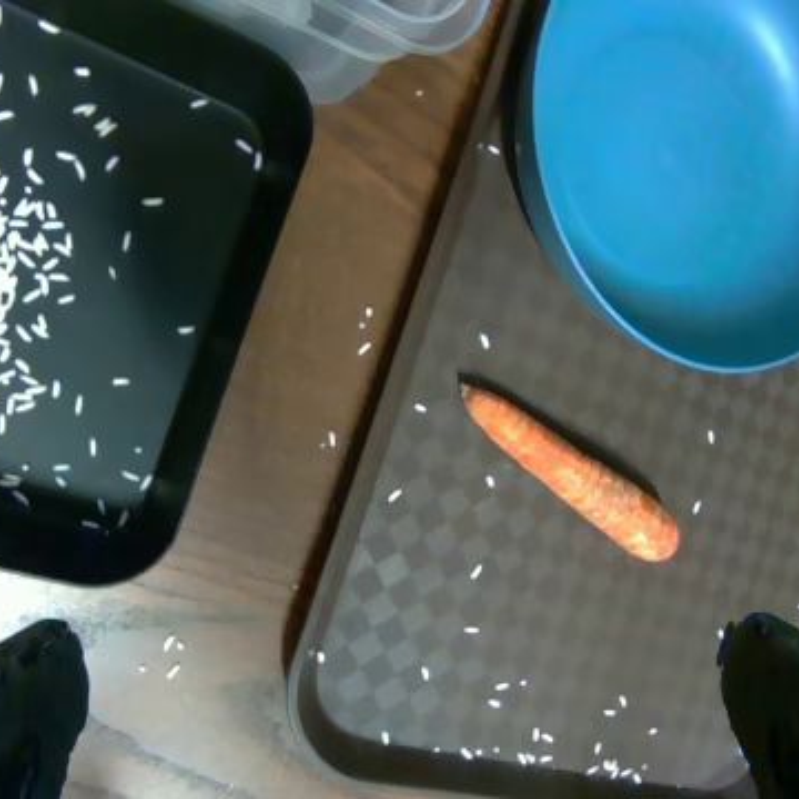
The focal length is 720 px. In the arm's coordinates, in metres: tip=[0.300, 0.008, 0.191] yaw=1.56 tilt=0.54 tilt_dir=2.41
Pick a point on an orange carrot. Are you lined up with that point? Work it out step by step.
Orange carrot: pixel (582, 480)
Going straight down, the gripper lands at: (205, 457)
Gap right in the picture ≈ 0.164 m
Gap up in the picture ≈ -0.015 m
Picture right, in the arm's axes = (cos(yaw), sin(yaw)) = (cos(1.56), sin(1.56)) = (0.011, 1.000)
Picture up, in the arm's axes = (-sin(yaw), cos(yaw)) = (-1.000, 0.011)
Move = gap right × picture right + gap up × picture up = 0.164 × (0.011, 1.000) + (-0.015) × (-1.000, 0.011) = (0.017, 0.164) m
New position = tip + move = (0.300, 0.008) + (0.017, 0.164) = (0.317, 0.172) m
Distance to move = √(0.017² + 0.164²) = 0.165 m
Lined up (within 0.02 m)? 0.165 ≥ 0.02, so no
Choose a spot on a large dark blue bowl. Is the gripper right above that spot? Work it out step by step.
Large dark blue bowl: pixel (715, 125)
Going straight down, the gripper lands at: (205, 457)
Gap right in the picture ≈ 0.240 m
Gap up in the picture ≈ 0.155 m
Picture right, in the arm's axes = (cos(yaw), sin(yaw)) = (cos(1.56), sin(1.56)) = (0.011, 1.000)
Picture up, in the arm's axes = (-sin(yaw), cos(yaw)) = (-1.000, 0.011)
Move = gap right × picture right + gap up × picture up = 0.240 × (0.011, 1.000) + 0.155 × (-1.000, 0.011) = (-0.152, 0.242) m
New position = tip + move = (0.300, 0.008) + (-0.152, 0.242) = (0.148, 0.250) m
Distance to move = √((-0.152)² + 0.242²) = 0.286 m
Lined up (within 0.02 m)? 0.286 ≥ 0.02, so no
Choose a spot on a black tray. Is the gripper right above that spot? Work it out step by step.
Black tray: pixel (167, 58)
Going straight down, the gripper lands at: (205, 457)
Gap right in the picture ≈ -0.015 m
Gap up in the picture ≈ 0.144 m
Picture right, in the arm's axes = (cos(yaw), sin(yaw)) = (cos(1.56), sin(1.56)) = (0.011, 1.000)
Picture up, in the arm's axes = (-sin(yaw), cos(yaw)) = (-1.000, 0.011)
Move = gap right × picture right + gap up × picture up = -0.015 × (0.011, 1.000) + 0.144 × (-1.000, 0.011) = (-0.144, -0.013) m
New position = tip + move = (0.300, 0.008) + (-0.144, -0.013) = (0.156, -0.005) m
Distance to move = √((-0.144)² + (-0.013)²) = 0.145 m
Lined up (within 0.02 m)? 0.145 ≥ 0.02, so no
